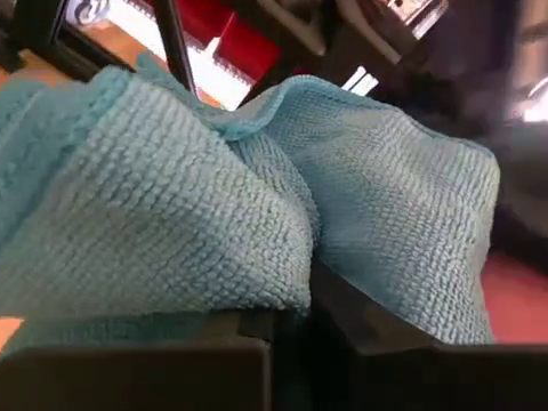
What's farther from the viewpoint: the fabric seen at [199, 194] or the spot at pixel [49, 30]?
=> The spot at pixel [49, 30]
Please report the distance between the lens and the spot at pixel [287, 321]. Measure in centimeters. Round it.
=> 7cm
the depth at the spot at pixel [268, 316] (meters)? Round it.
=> 0.07m
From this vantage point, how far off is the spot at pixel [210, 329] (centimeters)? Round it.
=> 6cm
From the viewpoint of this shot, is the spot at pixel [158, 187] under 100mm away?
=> Yes
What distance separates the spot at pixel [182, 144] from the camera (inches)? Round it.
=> 3in
